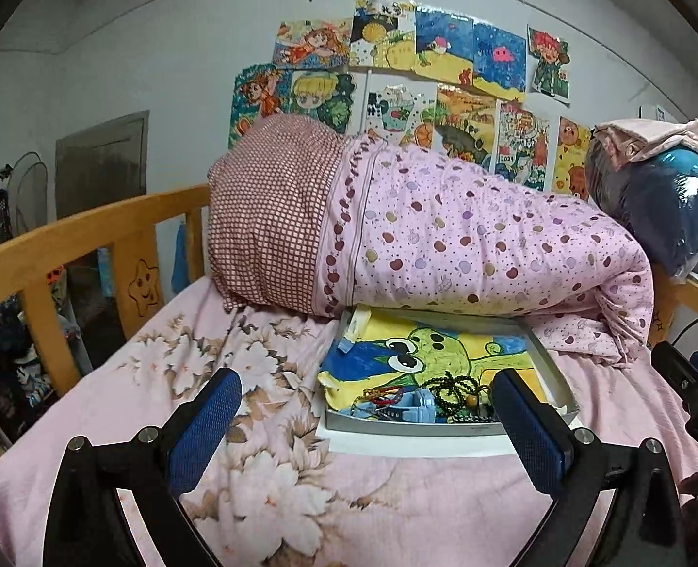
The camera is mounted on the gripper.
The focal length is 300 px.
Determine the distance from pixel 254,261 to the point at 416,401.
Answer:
Roughly 0.342 metres in a straight line.
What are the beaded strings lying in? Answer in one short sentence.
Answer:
They are lying in a shallow grey tray.
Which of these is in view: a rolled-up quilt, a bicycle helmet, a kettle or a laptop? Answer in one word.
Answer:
Quilt
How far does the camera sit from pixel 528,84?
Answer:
The camera is 0.879 metres from pixel 528,84.
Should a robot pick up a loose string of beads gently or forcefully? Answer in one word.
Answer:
Gently
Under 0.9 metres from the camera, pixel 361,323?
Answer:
Yes
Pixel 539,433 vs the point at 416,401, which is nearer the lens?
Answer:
It looks like pixel 539,433 is nearer.
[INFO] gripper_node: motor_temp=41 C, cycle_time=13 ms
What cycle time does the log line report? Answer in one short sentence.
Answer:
The log line reports a cycle time of 13 ms.
